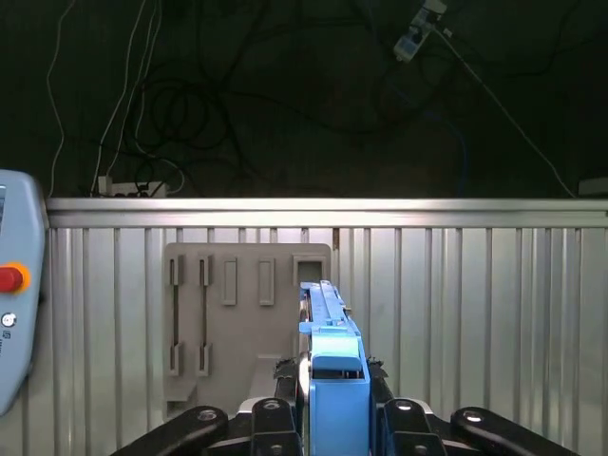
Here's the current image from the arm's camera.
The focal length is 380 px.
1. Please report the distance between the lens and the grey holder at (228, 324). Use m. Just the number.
0.47
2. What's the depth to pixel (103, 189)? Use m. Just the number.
1.27
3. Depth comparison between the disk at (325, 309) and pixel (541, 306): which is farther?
pixel (541, 306)
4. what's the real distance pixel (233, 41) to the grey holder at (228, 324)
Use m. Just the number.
1.13
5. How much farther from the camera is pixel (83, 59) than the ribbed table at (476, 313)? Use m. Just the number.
0.82
